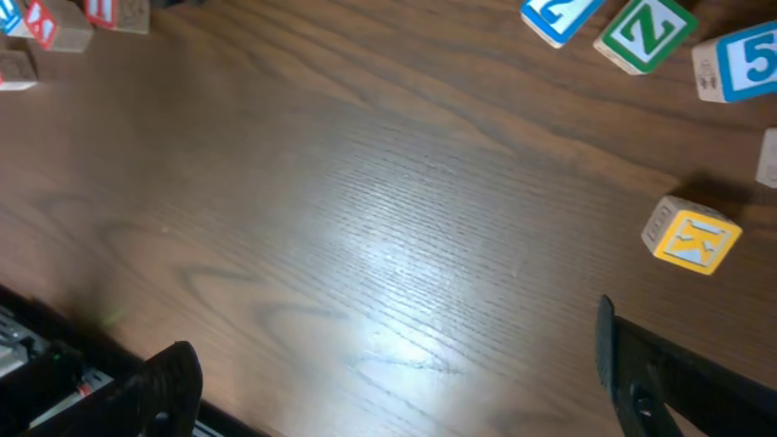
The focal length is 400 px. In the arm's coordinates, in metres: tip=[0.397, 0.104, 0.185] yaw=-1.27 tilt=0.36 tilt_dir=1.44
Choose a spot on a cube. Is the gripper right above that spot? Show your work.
Cube: at (688, 234)
Where the gripper would land: (477, 193)
Gap right in the picture ≈ 0.115 m
Gap up in the picture ≈ -0.006 m
Picture right, in the arm's axes = (cos(yaw), sin(yaw)) = (cos(-1.27), sin(-1.27)) = (0.296, -0.955)
Picture up, in the arm's axes = (-sin(yaw), cos(yaw)) = (0.955, 0.296)
Move = gap right × picture right + gap up × picture up = 0.115 × (0.296, -0.955) + (-0.006) × (0.955, 0.296) = (0.028, -0.112) m
Goal = tip + move = (0.397, 0.104) + (0.028, -0.112) = (0.425, -0.008) m
Distance to move = √(0.028² + (-0.112)²) = 0.115 m
Lined up (within 0.02 m)? 0.115 ≥ 0.02, so no
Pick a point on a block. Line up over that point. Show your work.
Block: at (735, 58)
Where the gripper would land: (477, 193)
Gap right in the picture ≈ 0.116 m
Gap up in the picture ≈ 0.081 m
Picture right, in the arm's axes = (cos(yaw), sin(yaw)) = (cos(-1.27), sin(-1.27)) = (0.296, -0.955)
Picture up, in the arm's axes = (-sin(yaw), cos(yaw)) = (0.955, 0.296)
Move = gap right × picture right + gap up × picture up = 0.116 × (0.296, -0.955) + 0.081 × (0.955, 0.296) = (0.112, -0.087) m
Goal = tip + move = (0.397, 0.104) + (0.112, -0.087) = (0.509, 0.017) m
Distance to move = √(0.112² + (-0.087)²) = 0.142 m
Lined up to begin with (within 0.02 m)? 0.142 ≥ 0.02, so no
